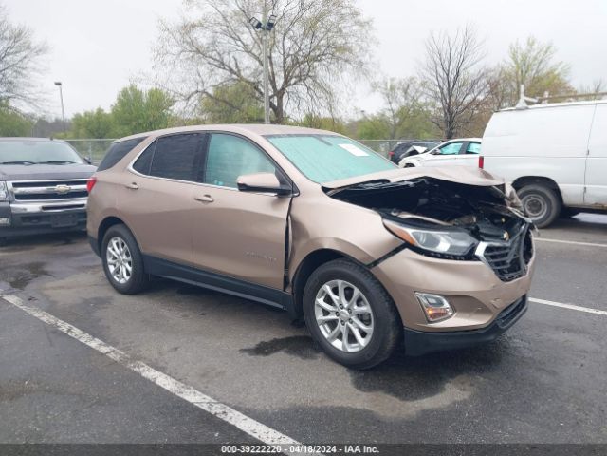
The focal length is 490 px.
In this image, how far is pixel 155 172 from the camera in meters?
4.82

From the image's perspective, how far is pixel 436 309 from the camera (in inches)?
119

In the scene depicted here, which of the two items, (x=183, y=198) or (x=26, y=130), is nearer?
(x=183, y=198)

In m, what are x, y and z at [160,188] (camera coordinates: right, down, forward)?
(-1.35, -0.37, 4.63)

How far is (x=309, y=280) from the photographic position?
3518mm

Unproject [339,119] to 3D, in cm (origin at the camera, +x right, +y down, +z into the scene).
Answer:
(180, -549, 2467)

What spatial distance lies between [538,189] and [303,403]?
23.7 ft

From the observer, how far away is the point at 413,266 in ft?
9.93

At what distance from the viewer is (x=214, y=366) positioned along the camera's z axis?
11.5 feet

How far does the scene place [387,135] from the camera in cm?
5359

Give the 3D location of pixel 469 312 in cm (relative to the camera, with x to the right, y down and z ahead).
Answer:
(104, 53, 306)

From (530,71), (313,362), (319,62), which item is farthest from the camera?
(530,71)

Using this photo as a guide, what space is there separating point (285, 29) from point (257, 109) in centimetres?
423

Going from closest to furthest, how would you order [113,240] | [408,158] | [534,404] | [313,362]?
1. [534,404]
2. [313,362]
3. [113,240]
4. [408,158]

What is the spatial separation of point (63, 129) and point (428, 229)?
69.9 meters

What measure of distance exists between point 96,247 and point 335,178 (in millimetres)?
3108

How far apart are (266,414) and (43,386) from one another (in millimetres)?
1561

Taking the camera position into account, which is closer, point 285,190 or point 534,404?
point 534,404

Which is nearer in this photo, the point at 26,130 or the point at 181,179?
the point at 181,179

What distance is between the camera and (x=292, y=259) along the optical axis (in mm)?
3617

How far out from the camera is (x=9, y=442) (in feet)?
8.70

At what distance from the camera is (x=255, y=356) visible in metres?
3.66

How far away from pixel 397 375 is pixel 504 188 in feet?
5.67
